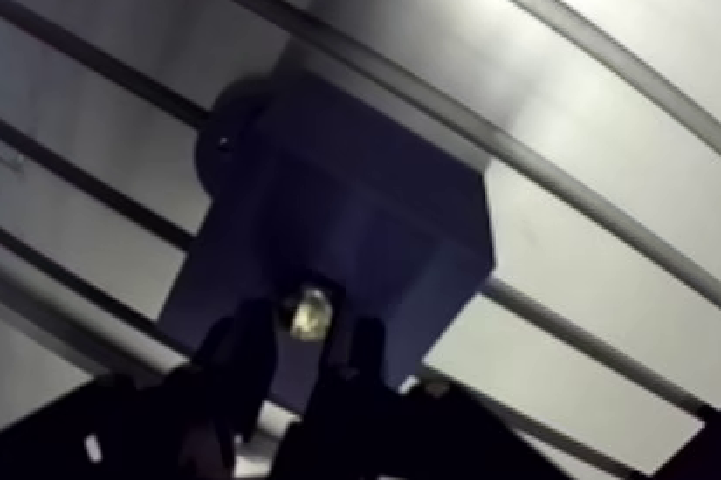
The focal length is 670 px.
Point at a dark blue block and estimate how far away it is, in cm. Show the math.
Pixel: (350, 205)
Edge pixels: (214, 202), (491, 269)
Span in pixels = sqrt((491 - 214)^2 + (269 - 202)^2) = 285 px
Real span: about 7.6 cm
Depth = focal length * real span / span in pixels = 670 * 7.6 / 285 = 17.9 cm
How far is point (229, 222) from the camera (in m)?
0.170
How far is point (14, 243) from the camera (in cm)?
26.7
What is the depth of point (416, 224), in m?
0.176
